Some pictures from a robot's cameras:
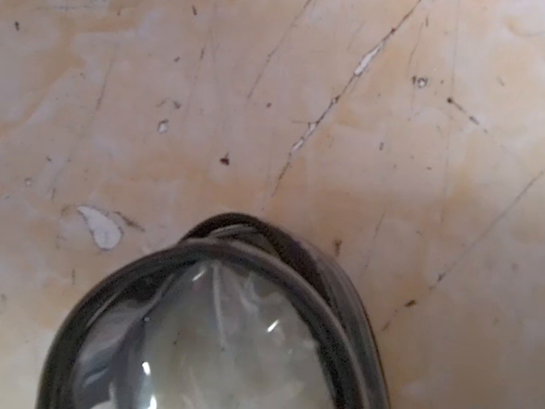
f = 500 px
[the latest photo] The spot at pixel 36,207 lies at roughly 6.6 inches from the camera.
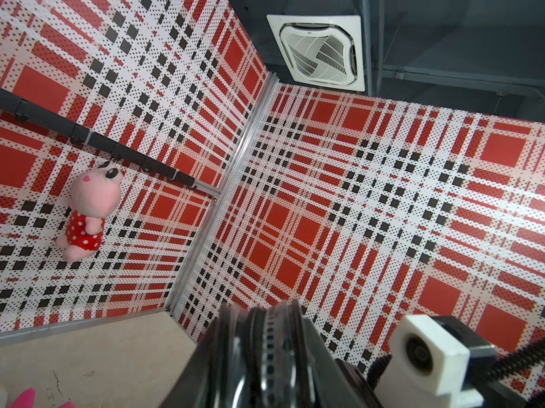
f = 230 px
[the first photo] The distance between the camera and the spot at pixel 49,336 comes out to 6.3 inches.
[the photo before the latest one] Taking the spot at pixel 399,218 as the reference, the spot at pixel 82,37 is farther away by 1.4 inches.
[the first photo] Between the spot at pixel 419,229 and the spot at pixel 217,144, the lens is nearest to the spot at pixel 419,229.
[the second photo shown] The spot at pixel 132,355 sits 22.8 inches from the camera.
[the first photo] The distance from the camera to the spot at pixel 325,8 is 5.6 inches.
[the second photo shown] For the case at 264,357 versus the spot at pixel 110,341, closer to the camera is the case at 264,357.
